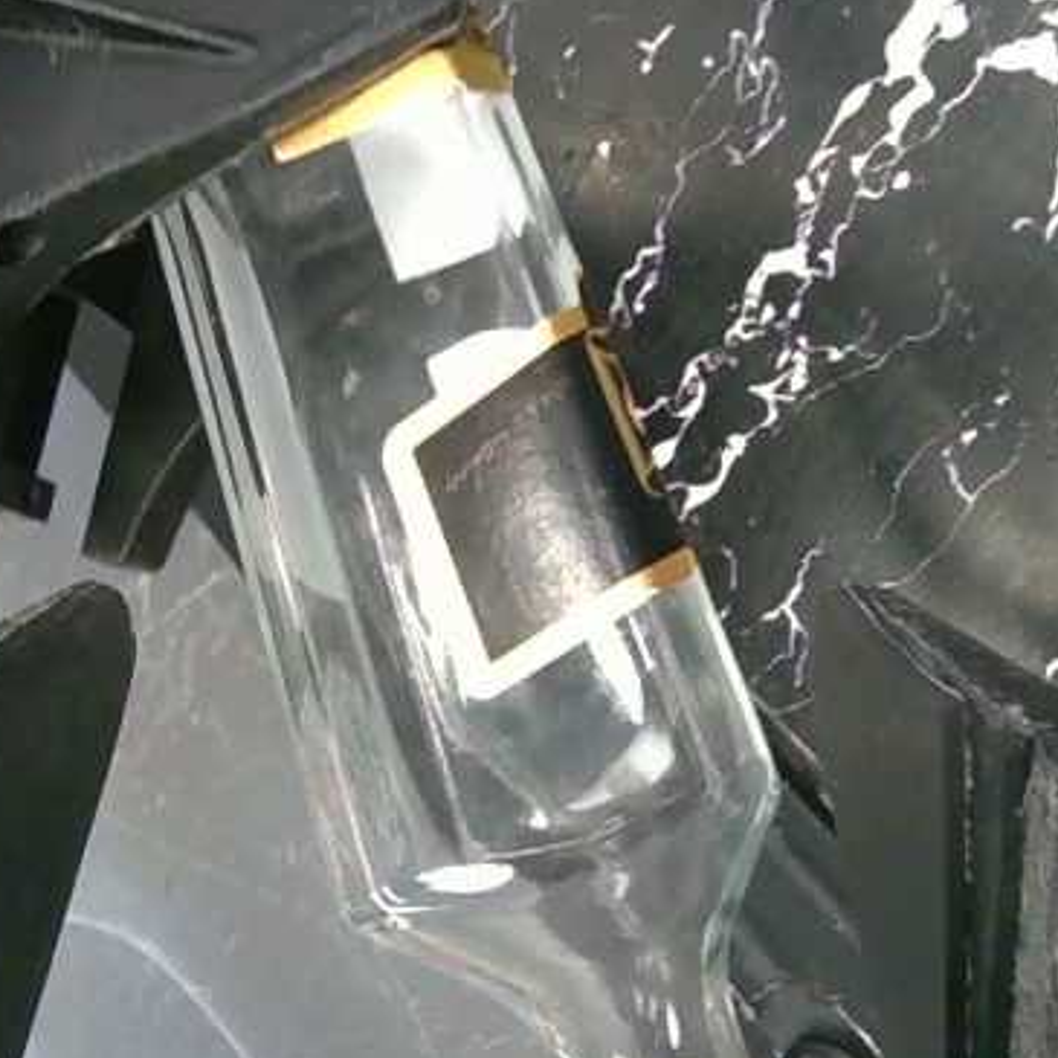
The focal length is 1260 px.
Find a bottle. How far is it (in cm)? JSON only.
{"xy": [531, 743], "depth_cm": 18.4}
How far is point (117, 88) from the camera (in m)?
0.19
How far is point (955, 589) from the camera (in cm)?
34.9
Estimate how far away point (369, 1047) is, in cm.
49.1
